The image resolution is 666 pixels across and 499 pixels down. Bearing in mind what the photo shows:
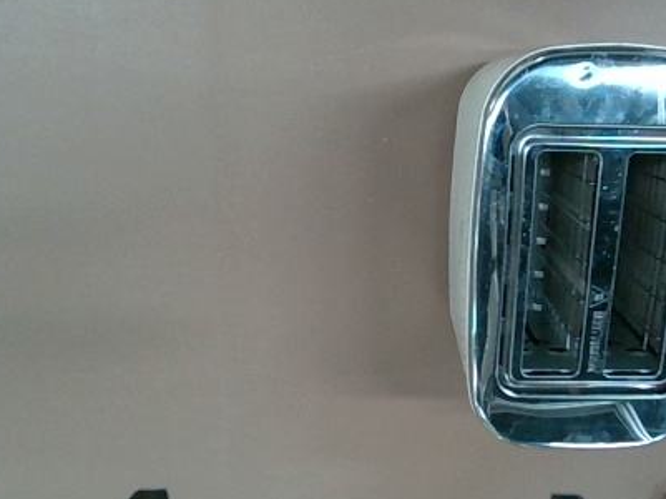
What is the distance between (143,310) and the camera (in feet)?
1.937

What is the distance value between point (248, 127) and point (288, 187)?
0.058 metres

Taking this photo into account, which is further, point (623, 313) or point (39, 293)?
point (39, 293)

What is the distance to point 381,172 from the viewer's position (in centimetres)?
54.0

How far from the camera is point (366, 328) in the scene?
57.7 cm

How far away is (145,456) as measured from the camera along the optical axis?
0.629m

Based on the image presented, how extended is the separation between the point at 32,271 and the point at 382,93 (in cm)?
34.1

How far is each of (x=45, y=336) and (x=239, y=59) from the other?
0.304m

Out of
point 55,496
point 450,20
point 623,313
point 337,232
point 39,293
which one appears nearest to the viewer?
point 623,313

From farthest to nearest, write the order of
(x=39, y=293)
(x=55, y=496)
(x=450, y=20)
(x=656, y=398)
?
(x=55, y=496) → (x=39, y=293) → (x=450, y=20) → (x=656, y=398)

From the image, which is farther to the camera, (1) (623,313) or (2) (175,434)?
(2) (175,434)

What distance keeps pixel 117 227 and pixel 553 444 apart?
1.302ft

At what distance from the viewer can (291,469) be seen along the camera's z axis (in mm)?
620

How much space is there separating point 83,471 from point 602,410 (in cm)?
49.3

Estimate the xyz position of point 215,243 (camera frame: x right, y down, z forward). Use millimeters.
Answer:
(-100, -5, 569)

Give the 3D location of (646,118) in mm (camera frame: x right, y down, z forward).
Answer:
(172, -72, 338)

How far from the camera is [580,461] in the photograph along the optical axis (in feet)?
1.940

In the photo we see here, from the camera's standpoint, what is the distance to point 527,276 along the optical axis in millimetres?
371

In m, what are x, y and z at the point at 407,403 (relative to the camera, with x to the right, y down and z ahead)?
(0.070, 0.143, 0.592)

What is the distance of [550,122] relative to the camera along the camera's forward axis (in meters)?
0.344

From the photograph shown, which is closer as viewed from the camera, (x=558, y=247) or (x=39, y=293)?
(x=558, y=247)

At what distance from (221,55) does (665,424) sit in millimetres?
425

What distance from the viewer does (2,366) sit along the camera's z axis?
617 mm
